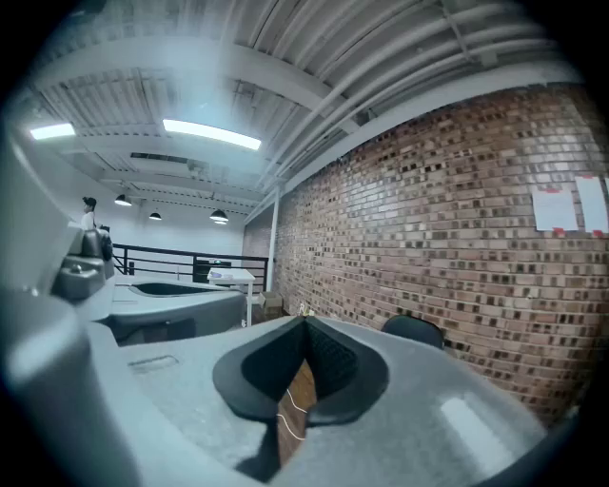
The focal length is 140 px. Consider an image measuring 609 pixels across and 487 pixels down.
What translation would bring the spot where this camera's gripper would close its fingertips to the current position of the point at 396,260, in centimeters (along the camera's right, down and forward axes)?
(69.8, 5.4, 89.4)

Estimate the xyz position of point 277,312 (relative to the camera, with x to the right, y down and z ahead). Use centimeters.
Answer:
(-52.8, 123.4, 253.1)

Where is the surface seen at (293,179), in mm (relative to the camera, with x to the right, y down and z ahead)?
(-248, -1352, 2766)

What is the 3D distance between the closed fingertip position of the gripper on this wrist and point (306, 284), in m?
1.95

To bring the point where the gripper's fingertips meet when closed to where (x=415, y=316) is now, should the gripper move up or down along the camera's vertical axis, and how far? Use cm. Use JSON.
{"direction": "down", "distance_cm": 43.6}

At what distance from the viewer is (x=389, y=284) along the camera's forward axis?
3.354 feet

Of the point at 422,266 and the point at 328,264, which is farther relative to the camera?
the point at 328,264

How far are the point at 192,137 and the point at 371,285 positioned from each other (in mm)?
3547

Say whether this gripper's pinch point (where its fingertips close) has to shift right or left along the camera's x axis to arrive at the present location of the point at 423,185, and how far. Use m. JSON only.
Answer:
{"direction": "right", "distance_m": 0.865}

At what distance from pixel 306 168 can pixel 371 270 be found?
79.33 inches

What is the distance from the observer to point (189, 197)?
4811mm

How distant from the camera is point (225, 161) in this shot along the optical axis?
7.532 feet

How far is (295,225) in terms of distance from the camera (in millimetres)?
2456

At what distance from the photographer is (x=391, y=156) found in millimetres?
1057

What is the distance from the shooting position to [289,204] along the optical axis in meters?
2.76

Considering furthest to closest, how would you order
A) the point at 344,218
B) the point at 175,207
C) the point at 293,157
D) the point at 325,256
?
the point at 175,207
the point at 293,157
the point at 325,256
the point at 344,218

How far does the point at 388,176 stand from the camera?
1088 mm

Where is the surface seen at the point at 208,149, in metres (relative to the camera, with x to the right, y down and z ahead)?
(-1.803, -1.796, 2.106)

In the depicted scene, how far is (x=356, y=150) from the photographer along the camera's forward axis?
1.42m

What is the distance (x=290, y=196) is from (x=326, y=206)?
1.24m

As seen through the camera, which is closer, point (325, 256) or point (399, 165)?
point (399, 165)

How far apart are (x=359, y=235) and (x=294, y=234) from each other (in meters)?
1.33

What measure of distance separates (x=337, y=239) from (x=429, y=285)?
99.9cm

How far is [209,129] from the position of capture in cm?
119.4

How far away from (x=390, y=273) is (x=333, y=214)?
0.94m

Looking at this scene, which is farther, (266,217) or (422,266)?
(266,217)

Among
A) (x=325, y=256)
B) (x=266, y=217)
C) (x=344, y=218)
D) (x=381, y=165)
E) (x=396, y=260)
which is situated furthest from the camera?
(x=266, y=217)
